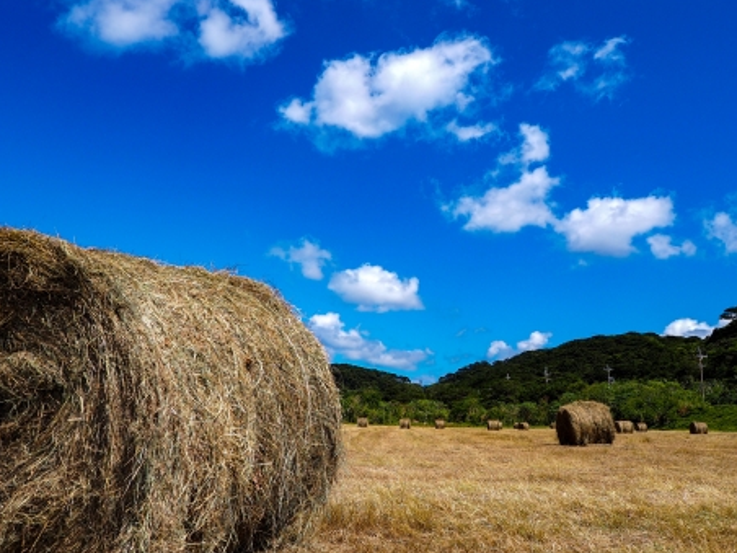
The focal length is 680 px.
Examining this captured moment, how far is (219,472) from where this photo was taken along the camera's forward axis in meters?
4.23

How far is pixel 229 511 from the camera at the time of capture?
4417 millimetres

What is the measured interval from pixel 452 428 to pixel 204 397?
34021 mm

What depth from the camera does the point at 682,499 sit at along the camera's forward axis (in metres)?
7.33

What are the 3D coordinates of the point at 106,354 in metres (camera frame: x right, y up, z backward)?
(-1.53, -0.46, -3.96)

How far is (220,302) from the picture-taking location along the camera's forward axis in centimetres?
533

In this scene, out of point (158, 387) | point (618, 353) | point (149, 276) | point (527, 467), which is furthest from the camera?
point (618, 353)

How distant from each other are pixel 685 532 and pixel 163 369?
4474mm

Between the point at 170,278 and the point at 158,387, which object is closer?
the point at 158,387

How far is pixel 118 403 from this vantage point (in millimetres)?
3873

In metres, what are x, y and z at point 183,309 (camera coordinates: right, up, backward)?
(-1.30, -0.23, -4.75)

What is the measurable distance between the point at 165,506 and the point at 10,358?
155 centimetres

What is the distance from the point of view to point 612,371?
246 ft

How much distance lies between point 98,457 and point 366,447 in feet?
48.5

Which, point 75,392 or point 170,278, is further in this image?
point 170,278

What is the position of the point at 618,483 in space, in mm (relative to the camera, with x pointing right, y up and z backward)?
(3442, -2855, -9284)

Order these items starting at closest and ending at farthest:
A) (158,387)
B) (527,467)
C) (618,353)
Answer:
(158,387) → (527,467) → (618,353)

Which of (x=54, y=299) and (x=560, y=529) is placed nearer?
(x=54, y=299)

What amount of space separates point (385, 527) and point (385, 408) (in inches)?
1762

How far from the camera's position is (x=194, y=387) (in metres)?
4.27

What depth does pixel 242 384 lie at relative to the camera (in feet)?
15.8

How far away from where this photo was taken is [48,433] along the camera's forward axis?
4.17m

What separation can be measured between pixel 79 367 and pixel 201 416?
2.61 ft
